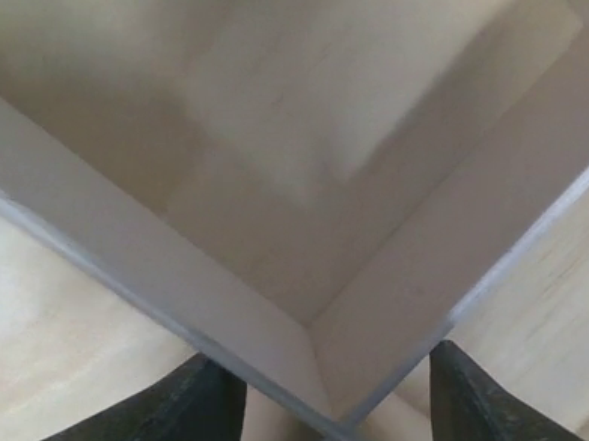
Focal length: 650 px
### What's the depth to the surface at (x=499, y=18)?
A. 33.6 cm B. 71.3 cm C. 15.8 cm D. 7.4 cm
C. 15.8 cm

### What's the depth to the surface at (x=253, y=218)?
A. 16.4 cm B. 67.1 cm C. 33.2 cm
A. 16.4 cm

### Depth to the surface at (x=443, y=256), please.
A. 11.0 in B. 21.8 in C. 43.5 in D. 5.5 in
D. 5.5 in

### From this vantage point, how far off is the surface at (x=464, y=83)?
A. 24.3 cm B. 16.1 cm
B. 16.1 cm

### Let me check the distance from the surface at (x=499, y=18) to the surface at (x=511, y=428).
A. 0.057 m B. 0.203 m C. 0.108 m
C. 0.108 m

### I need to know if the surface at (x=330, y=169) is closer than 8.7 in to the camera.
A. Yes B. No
A. Yes

